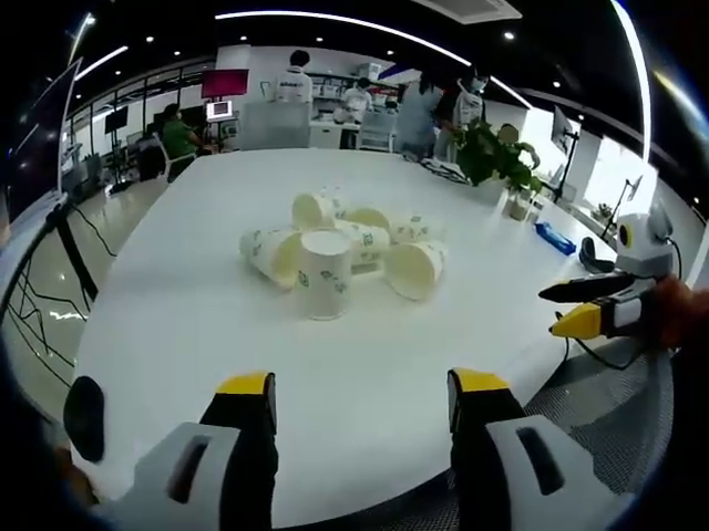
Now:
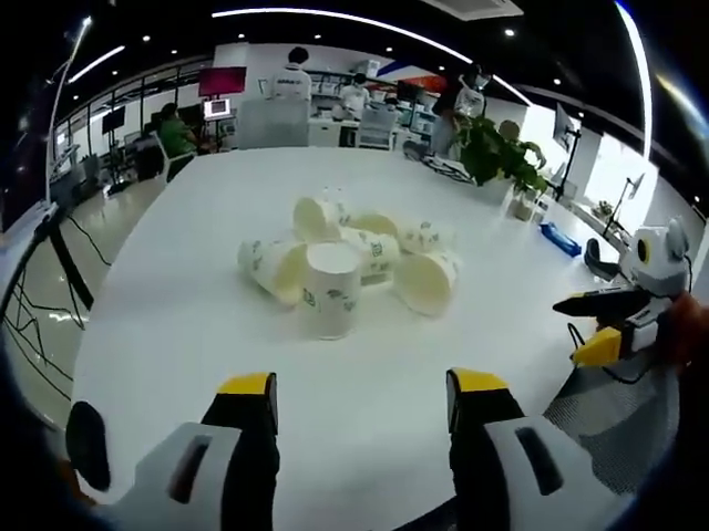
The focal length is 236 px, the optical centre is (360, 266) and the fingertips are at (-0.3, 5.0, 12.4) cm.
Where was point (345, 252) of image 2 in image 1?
[337, 238]
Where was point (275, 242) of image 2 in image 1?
[273, 231]
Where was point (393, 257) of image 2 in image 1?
[384, 247]
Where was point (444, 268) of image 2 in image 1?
[430, 255]
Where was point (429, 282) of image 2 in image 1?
[416, 269]
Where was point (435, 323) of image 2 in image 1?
[423, 307]
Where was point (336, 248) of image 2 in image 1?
[329, 235]
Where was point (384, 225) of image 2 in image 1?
[377, 218]
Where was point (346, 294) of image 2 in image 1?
[336, 276]
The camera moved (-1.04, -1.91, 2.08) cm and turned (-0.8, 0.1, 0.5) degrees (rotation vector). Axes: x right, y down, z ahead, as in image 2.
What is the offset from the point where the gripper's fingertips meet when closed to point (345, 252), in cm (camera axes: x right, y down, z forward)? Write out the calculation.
In image 1: (337, 238)
Lens distortion: small
With the camera's turn undone = (337, 238) rotated by (0.8, -0.1, -0.5) degrees = (336, 235)
Parallax in y = 235 − 252 = -17 px
Pixels from centre = 235 − 266 = -31 px
Depth = (focal length × move down − pixels from centre × move ahead) ÷ parallax = (236 × (-1.91) − (-31) × 2.08) ÷ (-17) = (-450.76 − (-64.48)) ÷ (-17) = -386.28 ÷ (-17) = 22.7 cm
Right of the camera = (x − centre x) × depth ÷ focal length = (345 − 360) × 22.7 ÷ 236 = -1.4 cm
Down from the camera = (y − centre y) × depth ÷ focal length = (252 − 266) × 22.7 ÷ 236 = -1.3 cm
Offset = (right, down, depth) − fingertips = (-1.4, -1.3, 22.7) − (-0.3, 5.0, 12.4) = (-1.1, -6.3, 10.3) cm
Is that point where the fingertips would close? no
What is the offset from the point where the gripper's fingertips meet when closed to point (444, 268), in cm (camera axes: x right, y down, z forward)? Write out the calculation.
In image 1: (430, 255)
Lens distortion: small
With the camera's turn undone = (430, 255) rotated by (0.8, -0.1, -0.5) degrees = (429, 251)
Parallax in y = 251 − 268 = -17 px
Pixels from centre = 251 − 266 = -15 px
Depth = (focal length × move down − pixels from centre × move ahead) ÷ parallax = (236 × (-1.91) − (-15) × 2.08) ÷ (-17) = (-450.76 − (-31.2)) ÷ (-17) = -419.56 ÷ (-17) = 24.7 cm
Right of the camera ≈ 9.3 cm
Down from the camera ≈ 0.2 cm
Offset = (right, down, depth) − fingertips = (9.3, 0.2, 24.7) − (-0.3, 5.0, 12.4) = (9.6, -4.8, 12.3) cm
Is that point where the fingertips would close? no
